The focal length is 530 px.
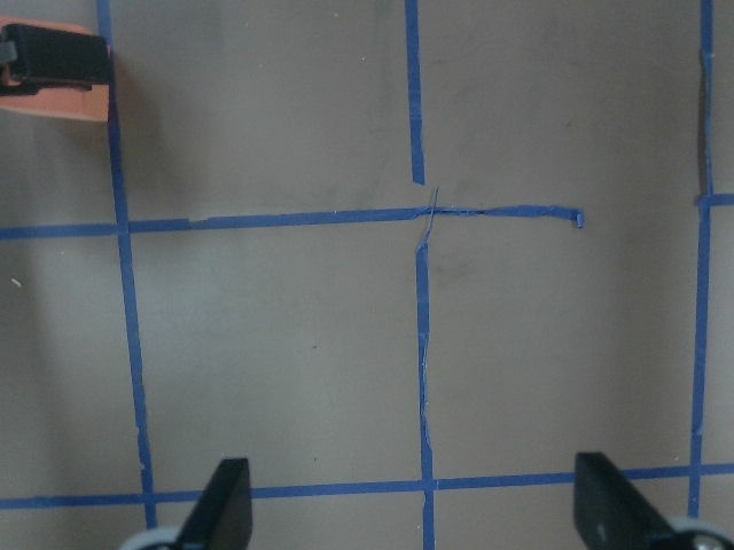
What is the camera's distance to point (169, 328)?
44.8cm

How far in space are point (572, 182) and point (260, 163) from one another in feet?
0.839

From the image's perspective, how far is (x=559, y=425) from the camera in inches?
18.26

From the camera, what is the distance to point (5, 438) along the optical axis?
0.458 metres

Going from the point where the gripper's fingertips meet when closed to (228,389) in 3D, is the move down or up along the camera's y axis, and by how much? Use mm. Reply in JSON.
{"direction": "down", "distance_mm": 38}

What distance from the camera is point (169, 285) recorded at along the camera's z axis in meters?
0.444

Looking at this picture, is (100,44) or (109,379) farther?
(109,379)

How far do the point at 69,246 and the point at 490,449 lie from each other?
396 mm

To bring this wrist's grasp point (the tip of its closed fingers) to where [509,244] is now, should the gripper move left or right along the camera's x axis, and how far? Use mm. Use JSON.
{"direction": "right", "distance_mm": 105}

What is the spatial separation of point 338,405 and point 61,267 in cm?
25.8

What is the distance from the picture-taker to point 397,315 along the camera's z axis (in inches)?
17.70

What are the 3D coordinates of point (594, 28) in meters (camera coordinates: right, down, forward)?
(0.180, -0.198, 0.422)

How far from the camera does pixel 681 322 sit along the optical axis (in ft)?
1.489

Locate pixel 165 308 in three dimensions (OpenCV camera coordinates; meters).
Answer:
(-0.170, 0.027, 0.446)

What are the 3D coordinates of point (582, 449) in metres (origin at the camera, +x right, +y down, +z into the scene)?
(0.187, 0.152, 0.467)

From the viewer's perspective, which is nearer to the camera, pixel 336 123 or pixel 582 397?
pixel 336 123

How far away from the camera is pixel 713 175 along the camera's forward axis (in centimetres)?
43.8

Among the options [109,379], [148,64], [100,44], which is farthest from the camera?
[109,379]

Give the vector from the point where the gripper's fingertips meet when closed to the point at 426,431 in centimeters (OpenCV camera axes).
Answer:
(3.8, 7.6, 30.2)

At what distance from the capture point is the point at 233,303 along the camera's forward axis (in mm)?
446

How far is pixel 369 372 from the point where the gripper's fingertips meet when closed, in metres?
0.296

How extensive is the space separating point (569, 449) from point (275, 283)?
294 millimetres

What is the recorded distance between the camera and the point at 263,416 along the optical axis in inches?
18.07

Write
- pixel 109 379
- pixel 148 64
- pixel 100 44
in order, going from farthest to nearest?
pixel 109 379, pixel 148 64, pixel 100 44

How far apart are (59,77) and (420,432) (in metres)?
0.373

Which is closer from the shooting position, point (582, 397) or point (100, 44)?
point (100, 44)

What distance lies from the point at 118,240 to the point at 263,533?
0.932ft
